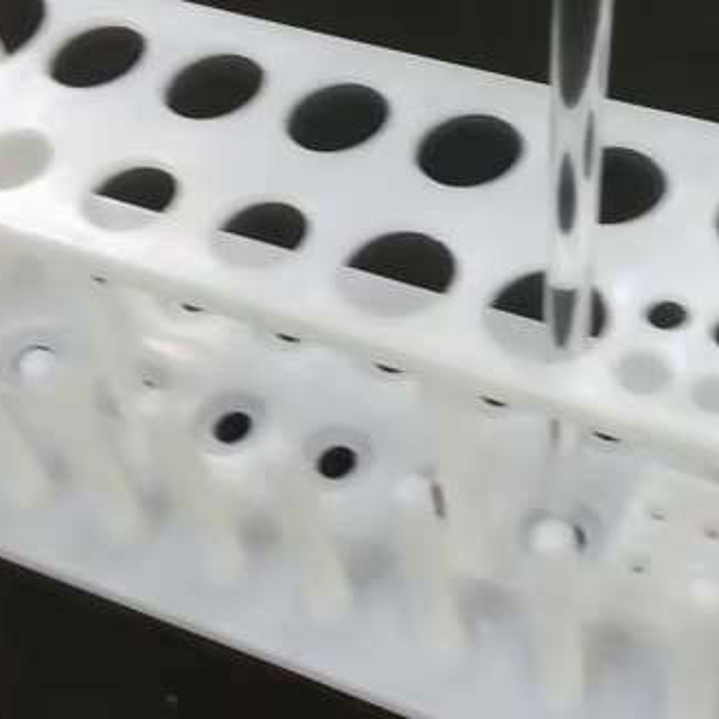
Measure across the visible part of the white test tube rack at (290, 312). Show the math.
Actual size ~ 13.1 cm
Edges: (231, 643), (395, 54)
Size in the image = sqrt((395 - 231)**2 + (643 - 54)**2) = 611 px
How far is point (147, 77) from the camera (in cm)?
27.7
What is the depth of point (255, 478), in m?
0.311
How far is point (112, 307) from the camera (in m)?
0.272
